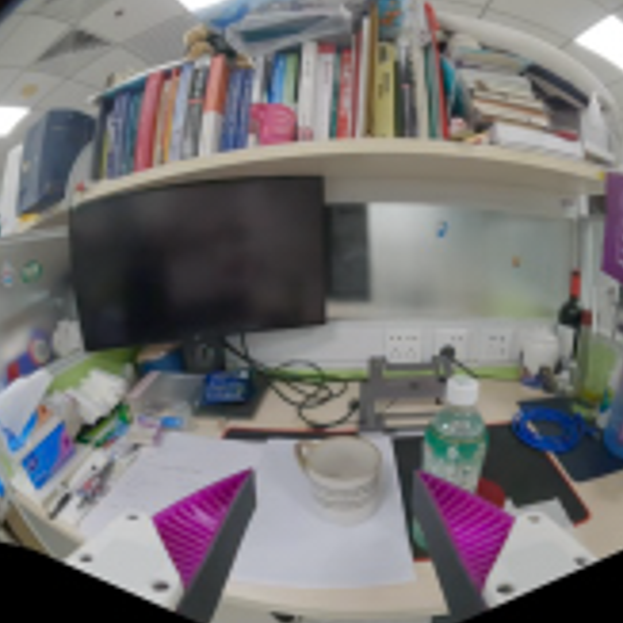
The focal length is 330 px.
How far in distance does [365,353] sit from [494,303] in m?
0.342

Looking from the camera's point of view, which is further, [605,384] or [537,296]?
[537,296]

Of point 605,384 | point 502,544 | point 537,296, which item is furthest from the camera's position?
point 537,296

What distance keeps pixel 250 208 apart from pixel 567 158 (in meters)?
0.602

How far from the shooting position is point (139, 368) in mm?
724

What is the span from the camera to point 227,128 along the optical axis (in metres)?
0.560

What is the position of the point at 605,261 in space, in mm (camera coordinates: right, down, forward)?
(536, -110, 426)

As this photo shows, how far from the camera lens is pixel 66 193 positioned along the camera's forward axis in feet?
2.112

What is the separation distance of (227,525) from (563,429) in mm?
645

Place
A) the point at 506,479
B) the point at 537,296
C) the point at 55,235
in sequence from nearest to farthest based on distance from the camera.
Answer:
the point at 506,479 → the point at 55,235 → the point at 537,296

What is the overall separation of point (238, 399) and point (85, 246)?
18.19 inches

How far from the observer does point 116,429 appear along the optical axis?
54.2cm

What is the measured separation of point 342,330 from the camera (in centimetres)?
76.0

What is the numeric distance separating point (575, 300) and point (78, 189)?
1132 millimetres

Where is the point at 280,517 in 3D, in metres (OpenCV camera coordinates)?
(-0.042, 0.260, 0.367)

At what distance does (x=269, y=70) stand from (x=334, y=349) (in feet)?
2.056

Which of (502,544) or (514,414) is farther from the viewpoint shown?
(514,414)

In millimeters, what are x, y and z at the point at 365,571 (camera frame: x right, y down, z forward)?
(55, 281, 279)

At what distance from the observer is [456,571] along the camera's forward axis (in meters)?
0.069

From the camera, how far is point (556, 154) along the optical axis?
39.5cm

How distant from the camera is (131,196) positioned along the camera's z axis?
572mm

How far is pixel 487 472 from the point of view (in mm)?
417

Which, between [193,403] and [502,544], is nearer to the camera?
[502,544]
